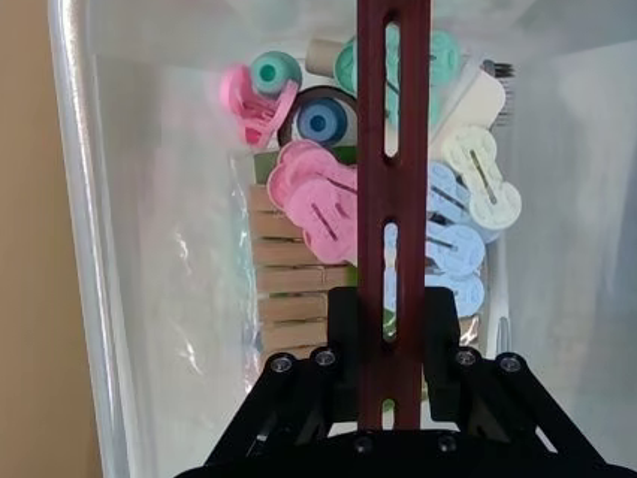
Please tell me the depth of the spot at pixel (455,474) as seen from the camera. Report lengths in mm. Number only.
113
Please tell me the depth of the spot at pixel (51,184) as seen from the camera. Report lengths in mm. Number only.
431
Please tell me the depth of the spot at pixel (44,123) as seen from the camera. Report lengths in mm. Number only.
424
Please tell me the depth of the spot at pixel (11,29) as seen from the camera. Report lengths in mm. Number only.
415
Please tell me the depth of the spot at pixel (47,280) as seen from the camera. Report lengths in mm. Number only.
442
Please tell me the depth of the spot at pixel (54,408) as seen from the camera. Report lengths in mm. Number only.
457
